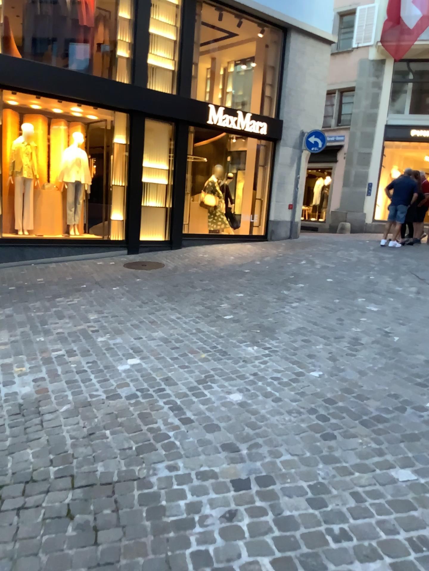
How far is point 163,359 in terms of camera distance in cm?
381

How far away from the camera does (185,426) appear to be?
2.71 meters

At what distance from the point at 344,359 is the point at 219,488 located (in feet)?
6.25

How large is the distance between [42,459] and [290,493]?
1252mm

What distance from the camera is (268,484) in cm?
216

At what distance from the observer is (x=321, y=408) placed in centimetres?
289

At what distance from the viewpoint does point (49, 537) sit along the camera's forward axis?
185 centimetres

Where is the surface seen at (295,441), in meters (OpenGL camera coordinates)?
(0.43, -0.87, -2.52)

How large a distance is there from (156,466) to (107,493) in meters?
0.28

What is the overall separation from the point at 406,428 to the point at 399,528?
0.87 metres

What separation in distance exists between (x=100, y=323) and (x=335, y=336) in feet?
7.66

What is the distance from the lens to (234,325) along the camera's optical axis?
4.66m

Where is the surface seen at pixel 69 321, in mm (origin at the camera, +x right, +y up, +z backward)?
(-1515, -441, -4957)

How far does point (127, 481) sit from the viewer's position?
86.5 inches

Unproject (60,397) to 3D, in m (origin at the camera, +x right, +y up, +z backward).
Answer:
(-1.02, -0.79, -3.15)

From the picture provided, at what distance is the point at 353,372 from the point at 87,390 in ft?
6.23

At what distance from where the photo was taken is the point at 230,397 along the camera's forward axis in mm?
3074

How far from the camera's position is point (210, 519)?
6.35 feet
